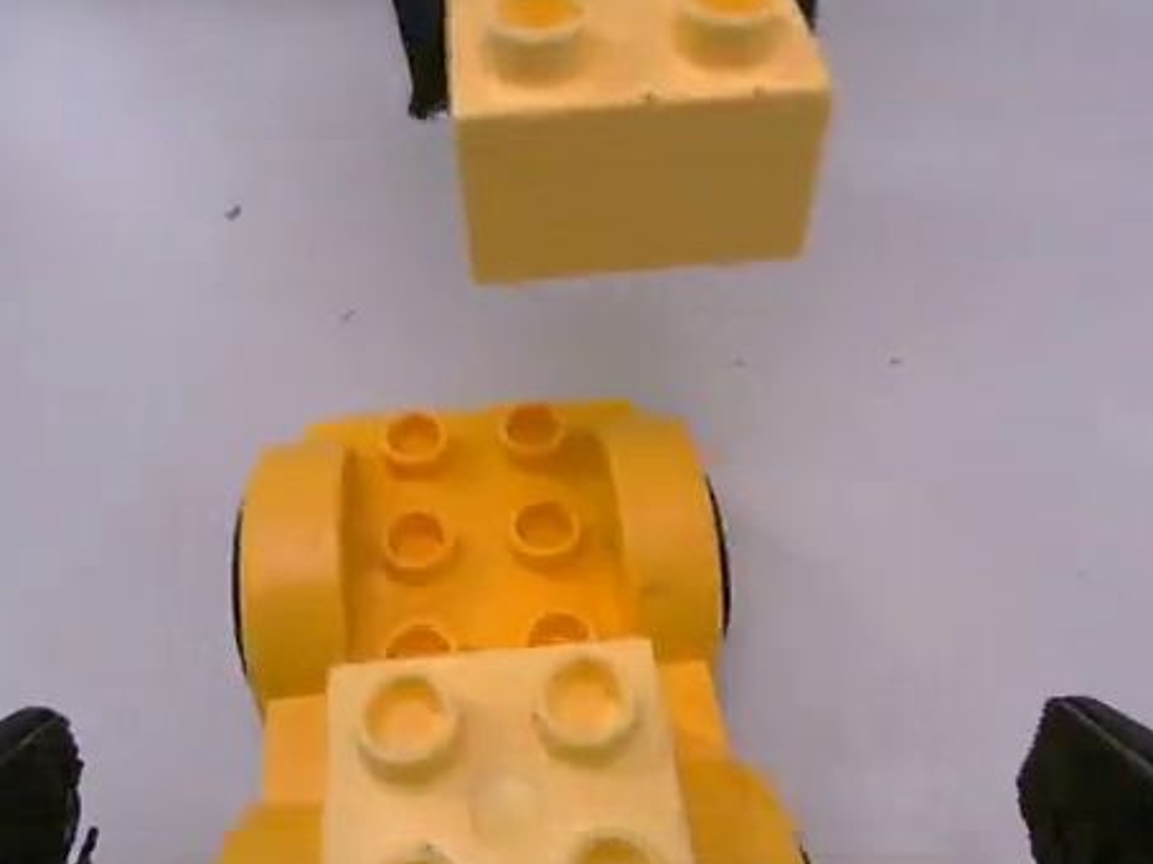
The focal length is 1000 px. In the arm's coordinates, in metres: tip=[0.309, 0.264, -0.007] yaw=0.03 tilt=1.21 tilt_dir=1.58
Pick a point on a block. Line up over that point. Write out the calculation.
Block: pixel (636, 156)
Going straight down, the gripper lands at: (558, 760)
Gap right in the image ≈ 0.006 m
Gap up in the image ≈ 0.034 m
Image right, in the arm's axes = (cos(yaw), sin(yaw)) = (cos(0.03), sin(0.03)) = (1.000, 0.030)
Image up, in the arm's axes = (-sin(yaw), cos(yaw)) = (-0.030, 1.000)
Move = gap right * image right + gap up * image up = 0.006 * (1.000, 0.030) + 0.034 * (-0.030, 1.000) = (0.005, 0.034) m
Goal = tip + move = (0.309, 0.264) + (0.005, 0.034) = (0.314, 0.298) m
Length of the move = sqrt(0.005^2 + 0.034^2) = 0.034 m
Lined up before moving (within 0.02 m)? 0.034 >= 0.02, so no
